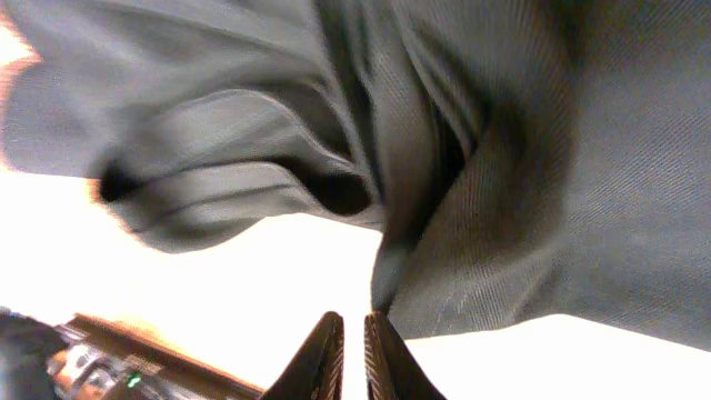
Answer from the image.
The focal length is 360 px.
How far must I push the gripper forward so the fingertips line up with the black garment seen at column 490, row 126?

Roughly 34 millimetres.

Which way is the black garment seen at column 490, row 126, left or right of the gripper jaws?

Hmm, right.

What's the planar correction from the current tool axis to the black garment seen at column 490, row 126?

The gripper should go 41 millimetres to the right and 46 millimetres up.

